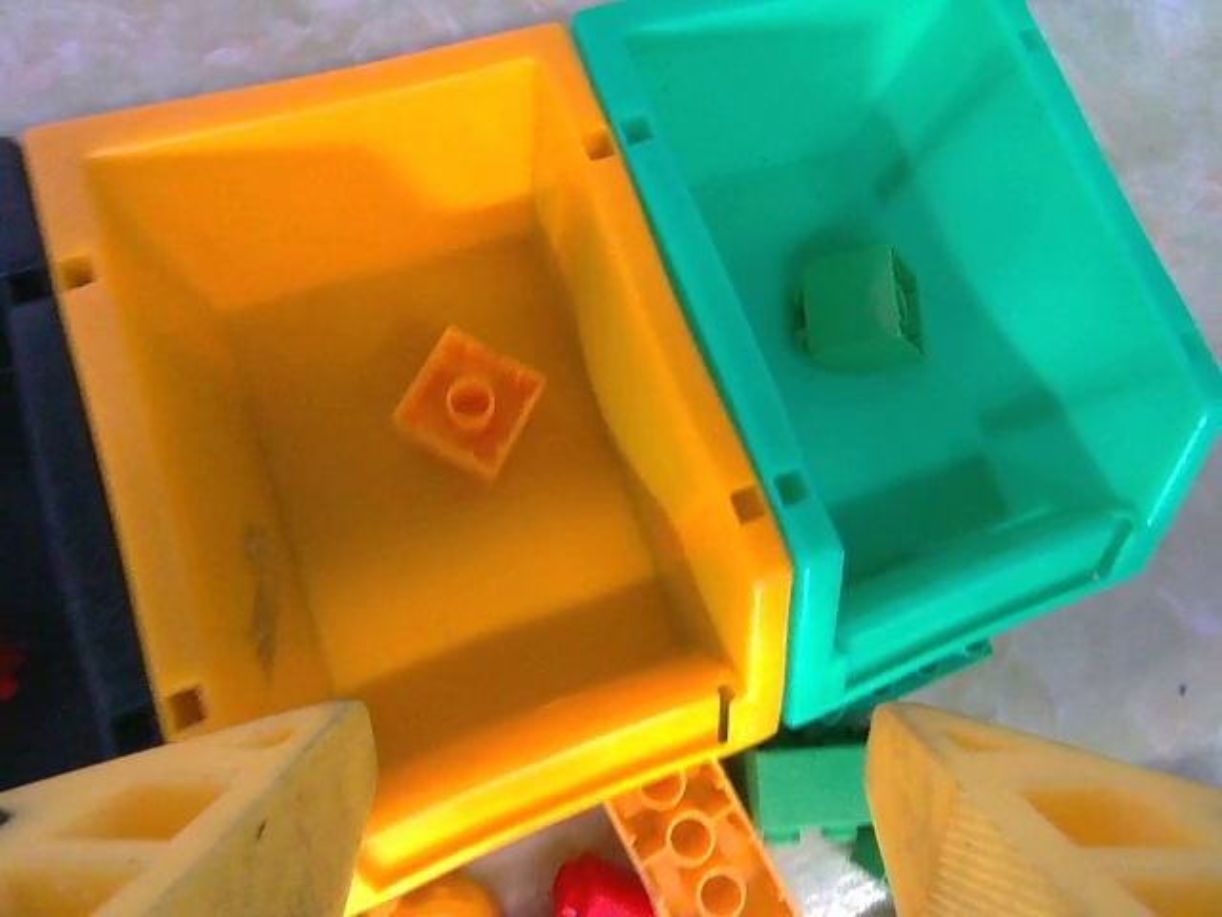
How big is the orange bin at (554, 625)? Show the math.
Physical span ≈ 18.1 cm
Edges: (337, 74), (521, 833)
Span in pixels = sqrt((521 - 337)^2 + (833 - 74)^2) = 781 px
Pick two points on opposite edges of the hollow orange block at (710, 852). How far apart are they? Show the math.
Physical span ≈ 3.2 cm
Edges: (646, 885), (755, 831)
Span in pixels = sqrt((755 - 646)^2 + (885 - 831)^2) = 122 px
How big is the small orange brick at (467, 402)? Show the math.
Physical span ≈ 3.5 cm
Edges: (438, 456), (495, 354)
Span in pixels = sqrt((495 - 438)^2 + (456 - 354)^2) = 117 px
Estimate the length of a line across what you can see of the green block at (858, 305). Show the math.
Physical span ≈ 4.0 cm
Edges: (853, 249), (864, 371)
Span in pixels = sqrt((864 - 853)^2 + (371 - 249)^2) = 122 px
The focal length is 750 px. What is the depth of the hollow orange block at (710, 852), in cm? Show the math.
Depth = focal length * physical span / span in pixels = 750 * 3.2 / 122 = 19.7 cm
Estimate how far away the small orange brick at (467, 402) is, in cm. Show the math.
Depth = focal length * physical span / span in pixels = 750 * 3.5 / 117 = 22.4 cm
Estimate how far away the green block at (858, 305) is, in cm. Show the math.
Depth = focal length * physical span / span in pixels = 750 * 4.0 / 122 = 24.6 cm
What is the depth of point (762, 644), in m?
0.168
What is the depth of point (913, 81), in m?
0.230
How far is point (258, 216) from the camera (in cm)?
18.9
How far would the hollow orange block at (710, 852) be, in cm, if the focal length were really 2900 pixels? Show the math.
Depth = focal length * physical span / span in pixels = 2900 * 3.2 / 122 = 76.1 cm
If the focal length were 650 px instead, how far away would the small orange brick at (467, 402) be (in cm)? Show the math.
Depth = focal length * physical span / span in pixels = 650 * 3.5 / 117 = 19.4 cm
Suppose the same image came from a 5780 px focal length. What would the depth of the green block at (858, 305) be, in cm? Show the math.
Depth = focal length * physical span / span in pixels = 5780 * 4.0 / 122 = 189.5 cm
